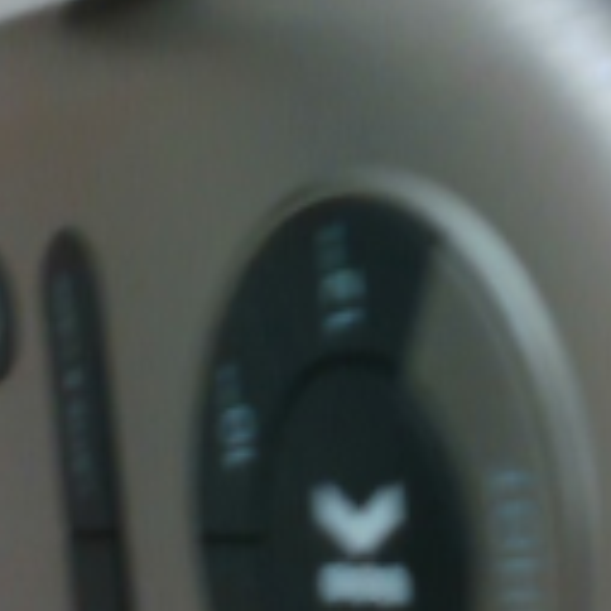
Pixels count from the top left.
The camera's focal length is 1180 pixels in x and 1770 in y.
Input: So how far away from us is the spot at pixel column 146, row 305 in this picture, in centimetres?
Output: Approximately 17.1 centimetres.
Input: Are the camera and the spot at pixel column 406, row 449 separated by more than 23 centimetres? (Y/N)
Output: N.
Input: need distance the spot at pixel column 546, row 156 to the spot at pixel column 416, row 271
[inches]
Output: ~0.7 inches
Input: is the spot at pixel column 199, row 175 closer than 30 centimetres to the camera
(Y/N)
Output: Y.
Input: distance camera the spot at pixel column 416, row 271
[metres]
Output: The spot at pixel column 416, row 271 sits about 0.140 metres away.
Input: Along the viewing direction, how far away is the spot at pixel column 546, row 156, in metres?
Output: That's 0.133 metres.
